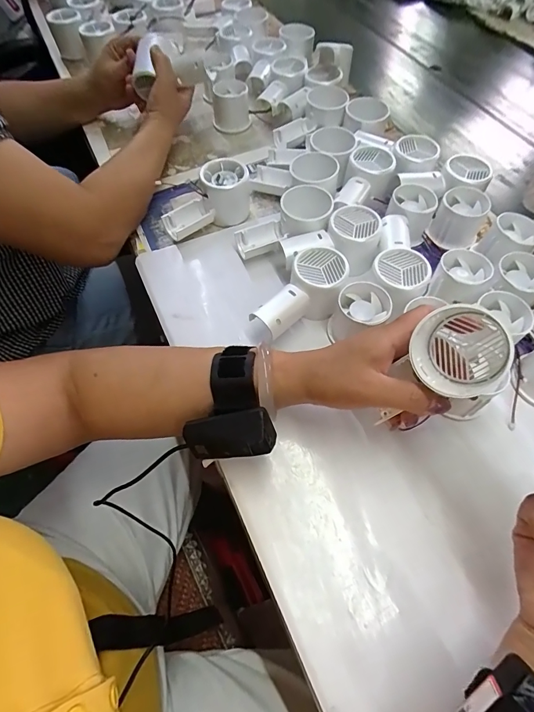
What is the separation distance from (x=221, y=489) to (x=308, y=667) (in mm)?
674

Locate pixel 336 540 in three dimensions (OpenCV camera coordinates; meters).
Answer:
(0.056, 0.148, 0.303)

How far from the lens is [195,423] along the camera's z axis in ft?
0.984

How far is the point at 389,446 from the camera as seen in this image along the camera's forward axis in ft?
1.118

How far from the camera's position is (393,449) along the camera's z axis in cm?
34.0

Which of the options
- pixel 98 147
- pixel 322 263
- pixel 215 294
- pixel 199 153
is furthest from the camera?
pixel 98 147

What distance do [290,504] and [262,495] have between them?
0.025 m

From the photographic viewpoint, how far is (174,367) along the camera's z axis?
1.060 ft

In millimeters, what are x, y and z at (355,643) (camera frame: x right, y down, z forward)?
(64, 207, 270)

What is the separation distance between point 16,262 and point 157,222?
0.597 feet

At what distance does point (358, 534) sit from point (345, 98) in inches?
21.78

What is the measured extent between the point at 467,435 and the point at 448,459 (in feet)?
0.100

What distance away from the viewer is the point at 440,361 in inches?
11.50

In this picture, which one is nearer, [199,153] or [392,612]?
[392,612]

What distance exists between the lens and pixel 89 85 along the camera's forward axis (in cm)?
53.4

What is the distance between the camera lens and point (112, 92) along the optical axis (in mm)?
538

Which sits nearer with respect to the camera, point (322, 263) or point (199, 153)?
point (322, 263)

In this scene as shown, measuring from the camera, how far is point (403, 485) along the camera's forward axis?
32.5 cm

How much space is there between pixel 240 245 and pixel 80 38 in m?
0.546

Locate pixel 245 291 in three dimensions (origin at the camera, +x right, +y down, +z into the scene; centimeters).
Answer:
(-2.4, -7.3, 42.1)

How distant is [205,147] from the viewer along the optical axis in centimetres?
56.7

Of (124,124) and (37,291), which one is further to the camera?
(124,124)

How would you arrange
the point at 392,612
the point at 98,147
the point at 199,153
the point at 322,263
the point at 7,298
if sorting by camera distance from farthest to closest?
the point at 98,147 > the point at 199,153 > the point at 7,298 > the point at 322,263 > the point at 392,612
